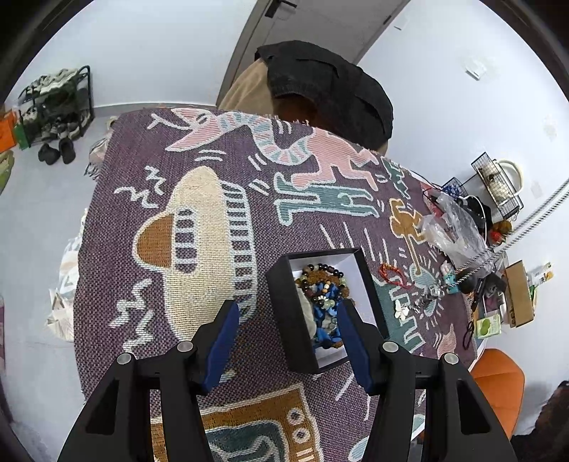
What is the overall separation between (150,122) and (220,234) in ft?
0.75

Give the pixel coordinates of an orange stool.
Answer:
(498, 383)

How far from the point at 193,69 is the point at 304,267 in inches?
62.63

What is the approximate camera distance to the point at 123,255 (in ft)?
0.60

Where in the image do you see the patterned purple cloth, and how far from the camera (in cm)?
(199, 170), 27.2 cm

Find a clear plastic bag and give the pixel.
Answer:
(452, 227)

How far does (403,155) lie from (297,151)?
3.207 ft

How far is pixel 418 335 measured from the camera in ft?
1.03

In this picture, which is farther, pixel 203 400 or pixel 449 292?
pixel 449 292

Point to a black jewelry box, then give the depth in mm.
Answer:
(284, 320), 214 mm

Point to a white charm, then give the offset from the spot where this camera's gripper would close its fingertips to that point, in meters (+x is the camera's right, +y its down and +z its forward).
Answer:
(402,310), offset (0.195, 0.072, 0.191)

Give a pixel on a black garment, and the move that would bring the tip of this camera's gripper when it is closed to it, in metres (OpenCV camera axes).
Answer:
(330, 89), offset (0.124, -0.479, 0.358)

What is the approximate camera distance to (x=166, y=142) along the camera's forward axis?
26.6cm

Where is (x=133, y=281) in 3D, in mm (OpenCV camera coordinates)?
(-154, 34, 180)

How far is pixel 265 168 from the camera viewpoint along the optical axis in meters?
0.33

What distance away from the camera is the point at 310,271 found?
0.26 metres

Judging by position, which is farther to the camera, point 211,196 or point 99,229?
point 211,196

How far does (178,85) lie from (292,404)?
1773 millimetres

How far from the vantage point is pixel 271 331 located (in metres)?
0.22

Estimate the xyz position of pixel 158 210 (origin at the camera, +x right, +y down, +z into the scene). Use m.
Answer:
(-0.150, -0.043, 0.224)

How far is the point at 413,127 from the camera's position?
36.99 inches

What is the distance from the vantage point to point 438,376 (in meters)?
0.06

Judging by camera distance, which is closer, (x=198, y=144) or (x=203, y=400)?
(x=203, y=400)
